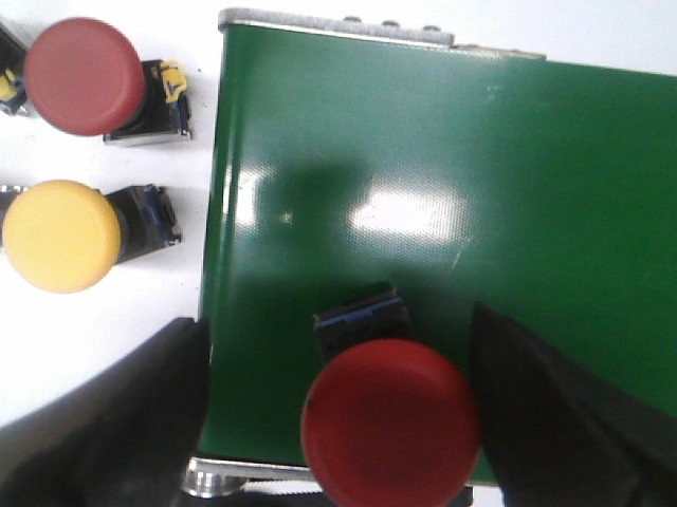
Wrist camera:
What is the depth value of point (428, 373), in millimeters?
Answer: Point (428, 373) sits about 111 mm away.
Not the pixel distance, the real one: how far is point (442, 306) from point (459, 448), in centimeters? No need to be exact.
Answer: Around 8 cm.
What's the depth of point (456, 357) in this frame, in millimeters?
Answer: I'd say 186 mm.
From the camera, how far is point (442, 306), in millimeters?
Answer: Somewhere near 185 mm.
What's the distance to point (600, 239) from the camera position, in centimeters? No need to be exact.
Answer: About 18 cm from the camera.
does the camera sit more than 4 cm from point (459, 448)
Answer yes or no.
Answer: yes
